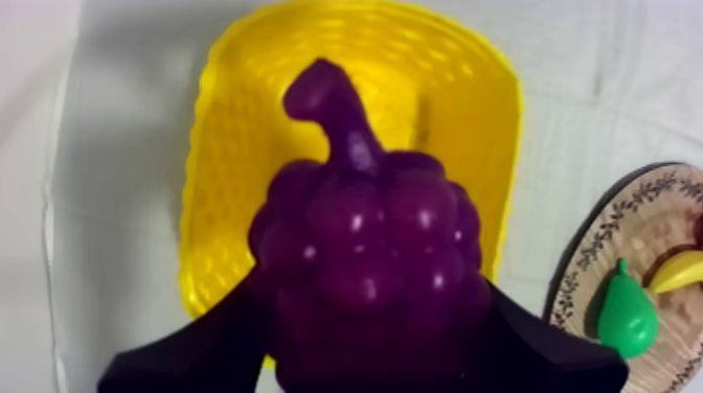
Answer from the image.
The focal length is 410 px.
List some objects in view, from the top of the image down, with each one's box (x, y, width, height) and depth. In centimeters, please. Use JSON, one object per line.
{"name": "yellow plastic basket", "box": [180, 0, 341, 317], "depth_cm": 31.3}
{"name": "decorated plate", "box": [546, 164, 157, 229], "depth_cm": 34.1}
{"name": "yellow toy banana", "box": [649, 250, 54, 44], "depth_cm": 31.9}
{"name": "green toy pear", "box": [597, 259, 61, 100], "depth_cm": 30.4}

